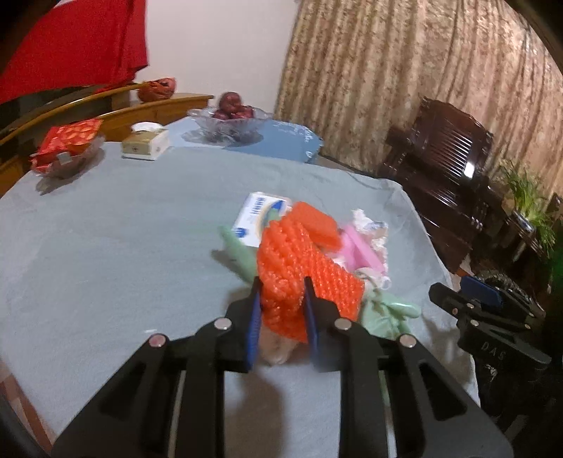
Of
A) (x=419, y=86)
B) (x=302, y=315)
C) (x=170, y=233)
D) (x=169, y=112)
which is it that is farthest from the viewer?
(x=419, y=86)

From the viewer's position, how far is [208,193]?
357mm

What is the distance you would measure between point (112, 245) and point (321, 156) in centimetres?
229.6

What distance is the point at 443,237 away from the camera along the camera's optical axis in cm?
105.7

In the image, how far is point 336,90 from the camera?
1840 mm

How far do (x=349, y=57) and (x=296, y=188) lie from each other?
213.9 cm

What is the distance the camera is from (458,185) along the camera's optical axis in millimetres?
1275

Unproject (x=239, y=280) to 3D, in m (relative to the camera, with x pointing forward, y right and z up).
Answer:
(0.232, -0.048, -0.054)

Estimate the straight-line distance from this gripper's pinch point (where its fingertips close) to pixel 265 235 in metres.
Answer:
0.034

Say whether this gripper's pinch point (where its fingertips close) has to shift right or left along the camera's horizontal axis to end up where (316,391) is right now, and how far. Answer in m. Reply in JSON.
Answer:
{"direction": "right", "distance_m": 0.030}

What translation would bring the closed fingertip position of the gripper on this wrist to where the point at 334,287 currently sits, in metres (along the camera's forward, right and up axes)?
(0.010, 0.035, -0.003)

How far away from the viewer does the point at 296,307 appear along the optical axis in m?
0.113

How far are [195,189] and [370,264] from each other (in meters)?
0.311

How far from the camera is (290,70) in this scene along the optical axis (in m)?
2.007

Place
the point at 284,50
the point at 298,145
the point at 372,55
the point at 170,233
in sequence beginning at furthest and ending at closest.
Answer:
the point at 284,50, the point at 372,55, the point at 298,145, the point at 170,233

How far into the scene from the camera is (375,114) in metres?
1.758

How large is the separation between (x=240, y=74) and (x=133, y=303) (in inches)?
87.86

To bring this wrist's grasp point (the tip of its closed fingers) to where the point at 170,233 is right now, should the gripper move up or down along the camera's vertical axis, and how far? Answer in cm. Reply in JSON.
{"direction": "up", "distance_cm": 3.2}

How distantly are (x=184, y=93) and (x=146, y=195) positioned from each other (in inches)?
61.30

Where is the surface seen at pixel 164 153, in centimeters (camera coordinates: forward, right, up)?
(47.4, -30.6, 20.3)

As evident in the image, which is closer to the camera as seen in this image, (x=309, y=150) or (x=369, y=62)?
(x=309, y=150)

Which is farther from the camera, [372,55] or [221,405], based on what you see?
[372,55]

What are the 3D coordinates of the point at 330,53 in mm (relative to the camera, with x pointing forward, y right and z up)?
(1650, 495, 1858)

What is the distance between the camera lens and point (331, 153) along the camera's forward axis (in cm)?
221.6

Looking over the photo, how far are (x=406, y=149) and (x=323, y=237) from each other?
126.5 cm

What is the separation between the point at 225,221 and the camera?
12.07 inches
